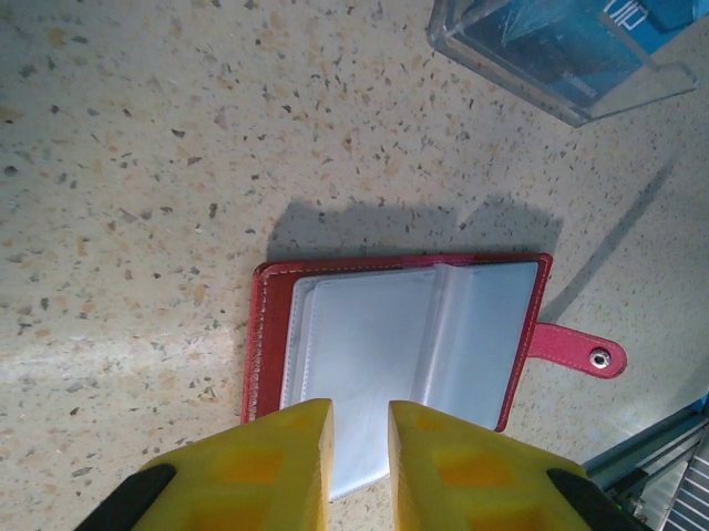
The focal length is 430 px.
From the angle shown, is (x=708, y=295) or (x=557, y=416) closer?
(x=557, y=416)

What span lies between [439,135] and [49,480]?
16.1 cm

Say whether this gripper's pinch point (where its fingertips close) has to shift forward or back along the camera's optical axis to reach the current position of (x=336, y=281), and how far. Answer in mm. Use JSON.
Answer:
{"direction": "forward", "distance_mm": 47}

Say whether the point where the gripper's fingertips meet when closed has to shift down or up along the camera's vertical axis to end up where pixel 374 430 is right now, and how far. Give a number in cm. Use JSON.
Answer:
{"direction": "down", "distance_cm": 3.3}

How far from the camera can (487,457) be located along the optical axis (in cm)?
6.9

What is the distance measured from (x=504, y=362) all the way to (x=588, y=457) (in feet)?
0.741

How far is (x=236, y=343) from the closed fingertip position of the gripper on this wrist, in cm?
5.9

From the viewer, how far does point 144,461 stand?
130 millimetres

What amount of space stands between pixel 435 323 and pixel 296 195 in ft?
0.262

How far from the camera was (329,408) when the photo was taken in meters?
0.085

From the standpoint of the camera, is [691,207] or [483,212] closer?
[483,212]

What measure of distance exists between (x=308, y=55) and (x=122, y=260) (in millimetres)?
75

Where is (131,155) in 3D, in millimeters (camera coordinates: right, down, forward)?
(-54, -27, 104)

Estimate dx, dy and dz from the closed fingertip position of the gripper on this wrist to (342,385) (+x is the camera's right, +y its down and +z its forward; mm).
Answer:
(-5, 9, 62)

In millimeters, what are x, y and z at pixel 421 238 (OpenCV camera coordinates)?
(26, -10, 169)

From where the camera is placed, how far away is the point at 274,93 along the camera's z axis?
0.119 metres

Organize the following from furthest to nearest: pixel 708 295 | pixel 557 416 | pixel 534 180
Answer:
pixel 708 295
pixel 557 416
pixel 534 180

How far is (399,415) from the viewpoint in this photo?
8.0 centimetres

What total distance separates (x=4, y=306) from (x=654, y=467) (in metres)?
0.642

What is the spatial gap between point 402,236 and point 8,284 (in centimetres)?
11.8

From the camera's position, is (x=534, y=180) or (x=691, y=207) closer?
(x=534, y=180)

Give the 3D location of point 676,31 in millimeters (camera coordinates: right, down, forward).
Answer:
(122, -88, 161)

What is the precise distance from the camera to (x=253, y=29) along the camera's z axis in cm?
11.1

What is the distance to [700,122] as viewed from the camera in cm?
28.6

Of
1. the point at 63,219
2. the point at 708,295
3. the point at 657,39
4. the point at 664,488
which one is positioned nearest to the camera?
the point at 63,219

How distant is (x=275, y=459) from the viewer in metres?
0.069

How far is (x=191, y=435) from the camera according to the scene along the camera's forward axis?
0.137 m
